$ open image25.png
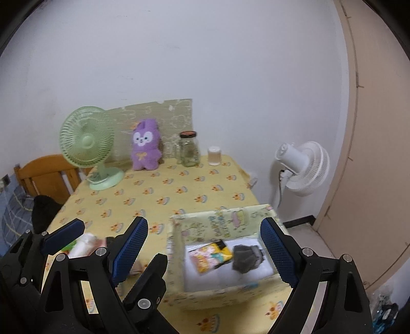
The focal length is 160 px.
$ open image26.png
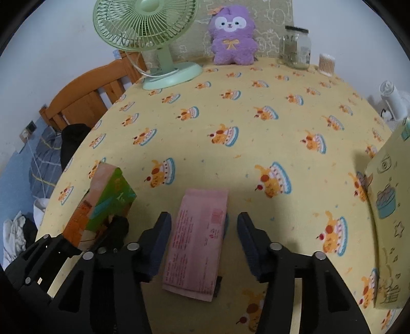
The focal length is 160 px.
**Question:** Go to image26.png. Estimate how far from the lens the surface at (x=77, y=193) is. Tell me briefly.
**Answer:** The camera is separated from the surface at (x=77, y=193) by 17.7cm.

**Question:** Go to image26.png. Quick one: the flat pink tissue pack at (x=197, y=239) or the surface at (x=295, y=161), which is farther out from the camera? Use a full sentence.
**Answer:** Given the surface at (x=295, y=161) and the flat pink tissue pack at (x=197, y=239), the farther one from the lens is the surface at (x=295, y=161).

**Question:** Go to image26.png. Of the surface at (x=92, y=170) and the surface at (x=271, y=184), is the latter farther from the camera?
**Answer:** No

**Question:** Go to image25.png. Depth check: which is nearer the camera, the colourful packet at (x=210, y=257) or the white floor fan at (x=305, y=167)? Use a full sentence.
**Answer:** Between the colourful packet at (x=210, y=257) and the white floor fan at (x=305, y=167), the one more in the foreground is the colourful packet.

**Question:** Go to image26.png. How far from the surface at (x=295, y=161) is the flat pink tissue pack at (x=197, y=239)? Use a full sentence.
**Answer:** Taking depth into account, the flat pink tissue pack at (x=197, y=239) and the surface at (x=295, y=161) are 12.6cm apart.

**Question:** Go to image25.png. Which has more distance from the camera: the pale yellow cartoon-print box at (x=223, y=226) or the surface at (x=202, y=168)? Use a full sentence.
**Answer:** Looking at the surface at (x=202, y=168) and the pale yellow cartoon-print box at (x=223, y=226), the one further back is the surface at (x=202, y=168).

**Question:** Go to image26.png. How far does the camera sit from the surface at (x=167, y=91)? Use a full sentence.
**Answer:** Looking through the camera, the surface at (x=167, y=91) is about 30.8cm away.

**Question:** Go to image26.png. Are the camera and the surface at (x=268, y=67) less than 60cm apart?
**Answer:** Yes

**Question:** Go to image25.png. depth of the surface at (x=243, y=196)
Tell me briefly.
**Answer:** The depth of the surface at (x=243, y=196) is 48.2cm.

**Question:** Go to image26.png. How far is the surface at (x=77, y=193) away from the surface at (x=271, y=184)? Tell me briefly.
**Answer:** The surface at (x=77, y=193) and the surface at (x=271, y=184) are 25.3cm apart.

